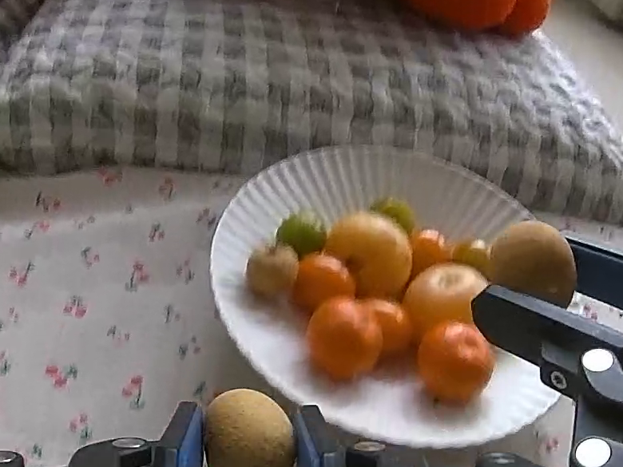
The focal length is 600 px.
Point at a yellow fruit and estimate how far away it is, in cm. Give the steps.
Pixel: (369, 242)
Opposite edges: (346, 216), (402, 291)
Size in pixels = sqrt((402 - 346)^2 + (291 - 216)^2) = 94 px
Real size: about 5.1 cm
Distance = focal length * real size / size in pixels = 600 * 5.1 / 94 = 32.6 cm
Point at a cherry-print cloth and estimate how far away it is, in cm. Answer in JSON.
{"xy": [49, 317], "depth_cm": 32.5}
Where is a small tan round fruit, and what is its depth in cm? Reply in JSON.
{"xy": [249, 447], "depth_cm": 13.9}
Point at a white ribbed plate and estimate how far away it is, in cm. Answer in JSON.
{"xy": [334, 180], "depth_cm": 37.0}
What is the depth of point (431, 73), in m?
0.42
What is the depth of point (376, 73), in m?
0.41
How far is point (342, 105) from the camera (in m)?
0.40
